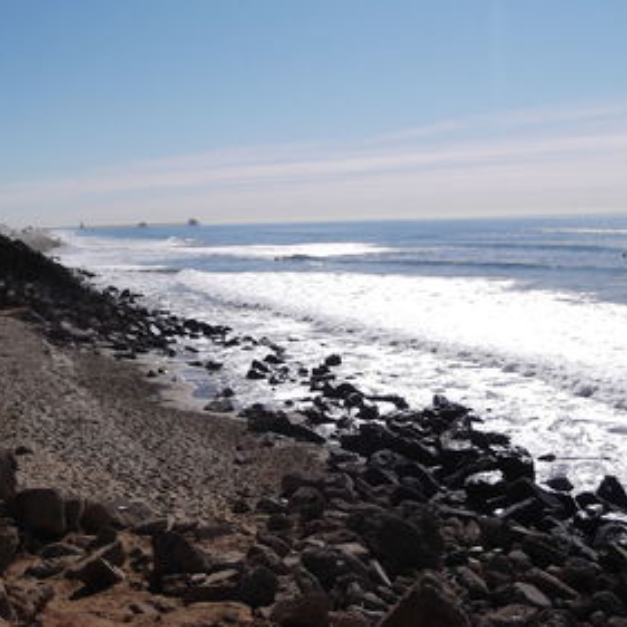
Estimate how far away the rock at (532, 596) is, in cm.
688.7
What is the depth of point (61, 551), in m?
6.469
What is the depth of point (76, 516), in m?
7.145
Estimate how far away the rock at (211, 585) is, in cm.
608.2
